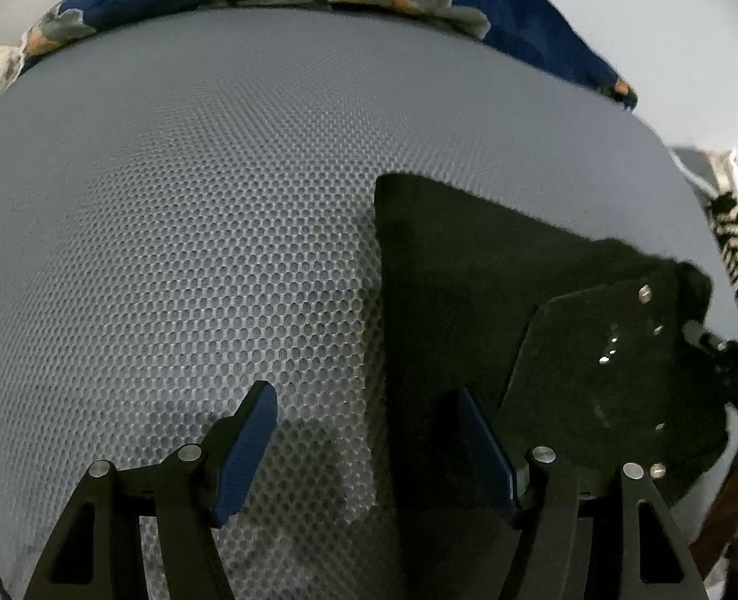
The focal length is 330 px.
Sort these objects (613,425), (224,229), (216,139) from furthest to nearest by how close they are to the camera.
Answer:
(216,139), (224,229), (613,425)

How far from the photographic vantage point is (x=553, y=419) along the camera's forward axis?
11.7 cm

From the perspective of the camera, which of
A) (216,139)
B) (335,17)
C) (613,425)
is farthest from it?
(335,17)

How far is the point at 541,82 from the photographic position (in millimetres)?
327

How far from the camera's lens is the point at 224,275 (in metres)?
0.146

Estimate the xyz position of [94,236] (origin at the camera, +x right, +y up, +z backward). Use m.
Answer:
(-0.155, 0.036, -0.138)

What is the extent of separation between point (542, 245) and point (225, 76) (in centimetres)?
26.0

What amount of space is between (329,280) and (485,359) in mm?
80

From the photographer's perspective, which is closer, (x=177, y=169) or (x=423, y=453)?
(x=423, y=453)

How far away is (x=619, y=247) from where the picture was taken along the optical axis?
146mm

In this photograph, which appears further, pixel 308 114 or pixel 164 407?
pixel 308 114

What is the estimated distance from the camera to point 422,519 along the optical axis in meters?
0.102

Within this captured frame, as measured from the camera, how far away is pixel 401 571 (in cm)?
10.9

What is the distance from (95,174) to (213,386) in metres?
0.166

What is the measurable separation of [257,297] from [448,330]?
0.279 ft

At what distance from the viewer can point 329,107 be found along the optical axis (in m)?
0.209

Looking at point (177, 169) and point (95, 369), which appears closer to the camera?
point (95, 369)

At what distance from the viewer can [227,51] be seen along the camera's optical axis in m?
0.223

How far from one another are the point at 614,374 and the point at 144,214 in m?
0.256

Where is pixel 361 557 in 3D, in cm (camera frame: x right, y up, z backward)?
(-0.3, -10.8, -11.0)

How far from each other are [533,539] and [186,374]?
13.8 centimetres

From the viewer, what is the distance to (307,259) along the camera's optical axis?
0.521 ft

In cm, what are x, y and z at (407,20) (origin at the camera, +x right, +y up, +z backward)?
(5.1, 35.5, -31.2)
